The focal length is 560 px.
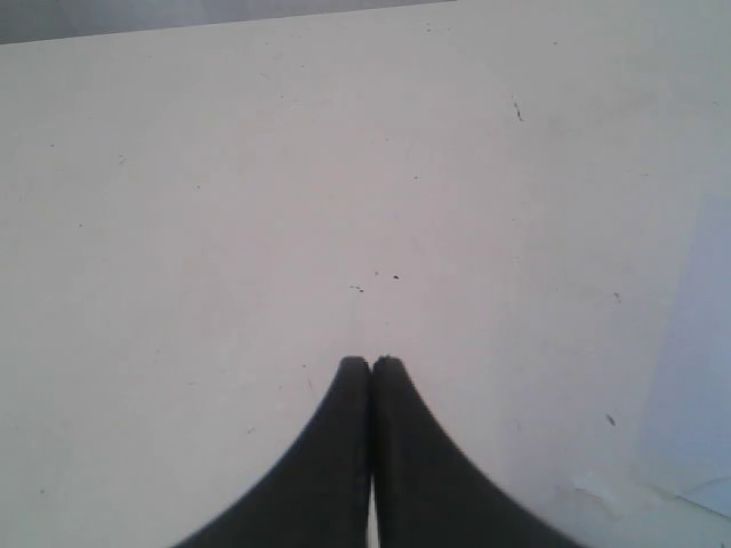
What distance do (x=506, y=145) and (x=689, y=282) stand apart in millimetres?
168

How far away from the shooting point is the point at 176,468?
0.256m

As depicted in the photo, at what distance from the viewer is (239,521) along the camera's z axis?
0.208 feet

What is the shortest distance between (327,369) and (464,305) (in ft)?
0.274

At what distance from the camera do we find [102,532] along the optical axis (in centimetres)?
23.9

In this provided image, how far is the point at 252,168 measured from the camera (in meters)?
0.439

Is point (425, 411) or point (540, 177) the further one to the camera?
point (540, 177)

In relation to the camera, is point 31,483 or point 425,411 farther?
point 31,483

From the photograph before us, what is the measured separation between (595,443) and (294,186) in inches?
10.33

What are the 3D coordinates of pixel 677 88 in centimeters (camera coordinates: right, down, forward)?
(25.6, -13.0, 46.3)

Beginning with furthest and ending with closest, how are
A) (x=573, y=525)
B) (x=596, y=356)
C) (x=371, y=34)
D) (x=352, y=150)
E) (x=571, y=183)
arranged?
(x=371, y=34) > (x=352, y=150) > (x=571, y=183) > (x=596, y=356) > (x=573, y=525)

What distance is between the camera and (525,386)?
0.879ft

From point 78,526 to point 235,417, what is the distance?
7.7 cm

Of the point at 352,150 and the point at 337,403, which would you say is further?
the point at 352,150

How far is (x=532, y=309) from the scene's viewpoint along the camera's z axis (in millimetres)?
303

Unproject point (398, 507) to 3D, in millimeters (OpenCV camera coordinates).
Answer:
(4, 31, 67)

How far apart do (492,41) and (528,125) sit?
16.6 cm

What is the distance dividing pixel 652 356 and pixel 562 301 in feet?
0.166

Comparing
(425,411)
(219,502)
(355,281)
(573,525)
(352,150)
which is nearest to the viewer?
(425,411)

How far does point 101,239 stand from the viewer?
392 mm

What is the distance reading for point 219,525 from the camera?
0.063 metres

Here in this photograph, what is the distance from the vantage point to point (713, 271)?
0.311m

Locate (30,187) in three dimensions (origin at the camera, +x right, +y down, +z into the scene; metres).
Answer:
(-0.266, -0.048, 0.453)
